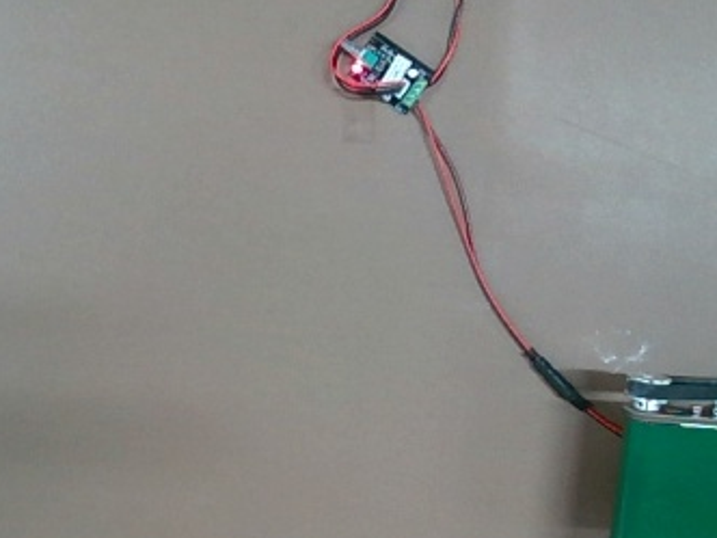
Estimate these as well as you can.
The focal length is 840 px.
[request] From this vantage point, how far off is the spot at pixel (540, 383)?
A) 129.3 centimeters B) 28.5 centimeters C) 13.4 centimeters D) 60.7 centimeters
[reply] D)
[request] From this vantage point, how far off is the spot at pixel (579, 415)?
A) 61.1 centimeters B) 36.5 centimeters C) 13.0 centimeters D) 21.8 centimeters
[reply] A)
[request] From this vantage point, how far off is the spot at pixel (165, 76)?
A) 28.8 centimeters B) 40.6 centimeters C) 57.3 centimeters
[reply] C)
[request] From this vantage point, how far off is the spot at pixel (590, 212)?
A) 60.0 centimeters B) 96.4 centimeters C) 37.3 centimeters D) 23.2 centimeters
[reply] A)
